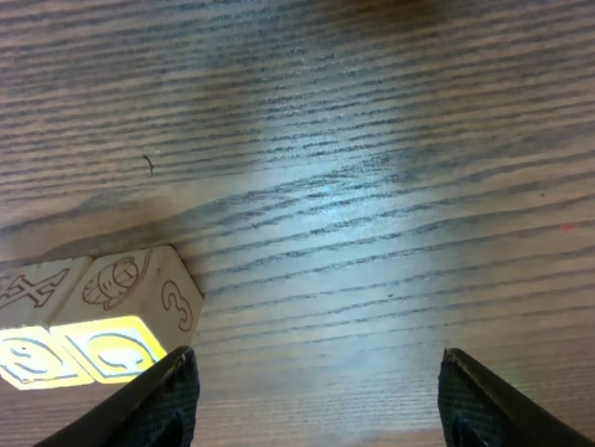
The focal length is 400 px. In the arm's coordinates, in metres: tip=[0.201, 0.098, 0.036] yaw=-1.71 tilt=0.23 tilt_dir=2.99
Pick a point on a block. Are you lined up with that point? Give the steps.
Block: pixel (125, 320)
Where the gripper would land: (317, 242)
Offset right in the image ≈ -0.053 m
Offset up in the image ≈ -0.004 m
Image right, in the arm's axes = (cos(yaw), sin(yaw)) = (cos(-1.71), sin(-1.71)) = (-0.139, -0.990)
Image up, in the arm's axes = (-sin(yaw), cos(yaw)) = (0.990, -0.139)
Move = offset right · image right + offset up · image up = -0.053 · (-0.139, -0.990) + (-0.004) · (0.990, -0.139) = (0.003, 0.053) m
Goal = tip + move = (0.201, 0.098) + (0.003, 0.053) = (0.204, 0.151) m
Length of the move = √(0.003² + 0.053²) = 0.053 m
Lined up (within 0.02 m)? 0.053 ≥ 0.02, so no
